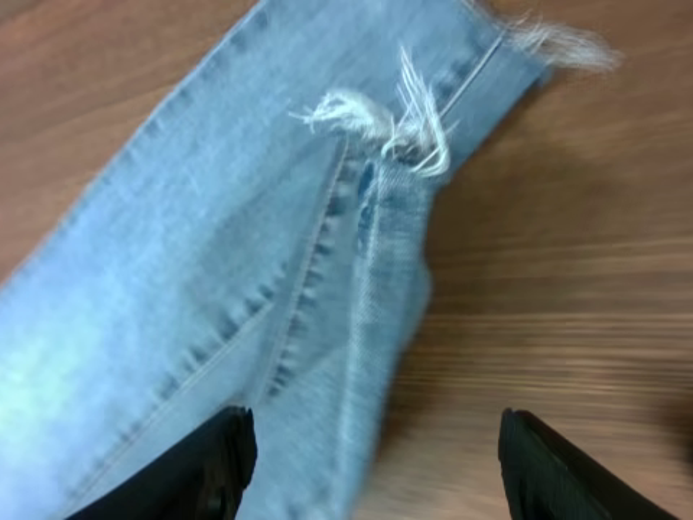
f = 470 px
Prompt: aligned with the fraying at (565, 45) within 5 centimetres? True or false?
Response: false

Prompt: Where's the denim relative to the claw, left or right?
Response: left

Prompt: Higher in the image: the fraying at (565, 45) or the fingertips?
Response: the fraying at (565, 45)

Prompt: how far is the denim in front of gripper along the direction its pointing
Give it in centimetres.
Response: 13.9 centimetres

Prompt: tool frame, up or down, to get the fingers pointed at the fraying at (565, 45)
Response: up

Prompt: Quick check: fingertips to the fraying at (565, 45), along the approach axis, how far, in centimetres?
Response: 12.2 centimetres

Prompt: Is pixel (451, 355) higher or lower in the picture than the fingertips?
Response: higher

